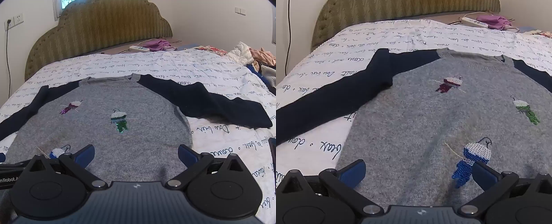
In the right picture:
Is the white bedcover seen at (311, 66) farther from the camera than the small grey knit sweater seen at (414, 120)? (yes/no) Yes
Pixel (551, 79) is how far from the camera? 31.6 cm
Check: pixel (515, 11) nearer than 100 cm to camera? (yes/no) No
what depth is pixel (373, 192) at 15.5 cm
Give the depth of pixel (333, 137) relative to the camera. 21.7 cm
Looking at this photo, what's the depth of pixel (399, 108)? 25.1 cm
